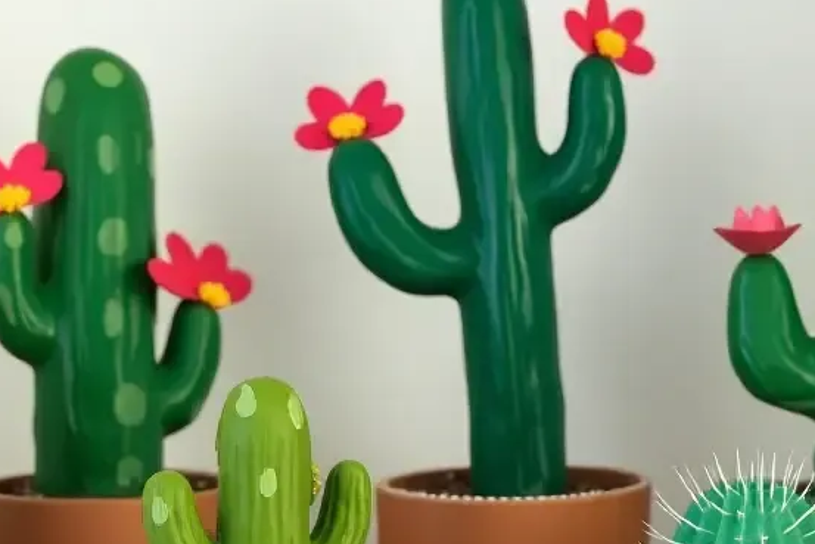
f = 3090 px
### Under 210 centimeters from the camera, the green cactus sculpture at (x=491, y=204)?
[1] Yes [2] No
[1] Yes

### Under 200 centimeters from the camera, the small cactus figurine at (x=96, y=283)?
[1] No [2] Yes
[2] Yes

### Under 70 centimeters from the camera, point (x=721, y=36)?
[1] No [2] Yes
[1] No

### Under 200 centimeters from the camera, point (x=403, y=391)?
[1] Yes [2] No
[1] Yes

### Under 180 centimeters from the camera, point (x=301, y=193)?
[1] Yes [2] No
[1] Yes

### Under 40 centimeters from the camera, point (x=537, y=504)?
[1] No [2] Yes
[1] No

